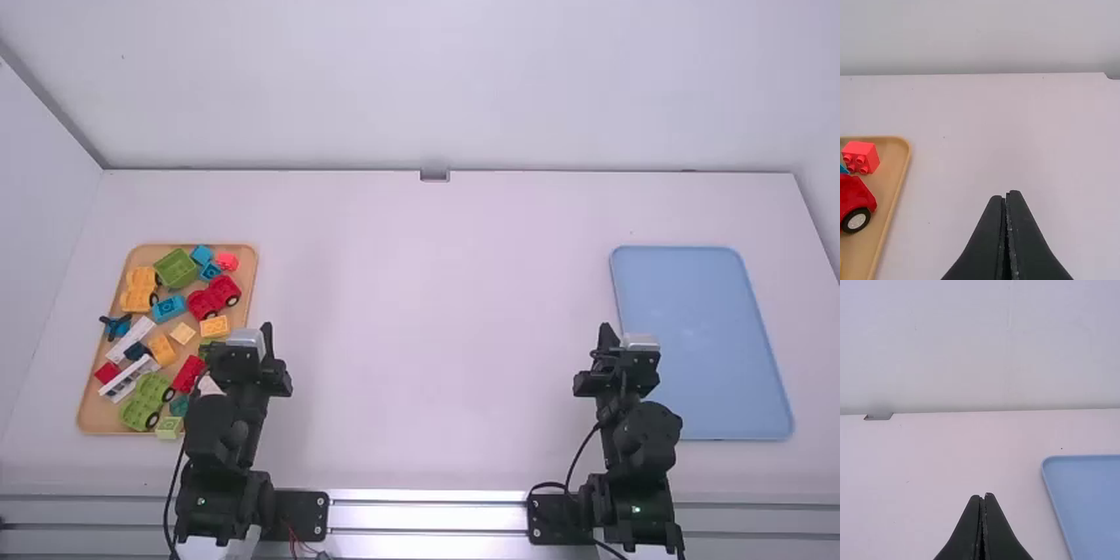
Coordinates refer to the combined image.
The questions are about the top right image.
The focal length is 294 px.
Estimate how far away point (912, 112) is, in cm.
45.4
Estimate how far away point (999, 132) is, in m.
0.415
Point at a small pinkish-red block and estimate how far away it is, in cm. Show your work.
Location: (859, 157)
Endpoints: (860, 141), (860, 174)
Size in the image = 174 − 141 = 33 px
Actual size ≈ 3.8 cm
Depth = focal length × actual size ÷ size in the image = 294 × 3.8 ÷ 33 = 33.9 cm
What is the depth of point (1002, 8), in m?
0.526
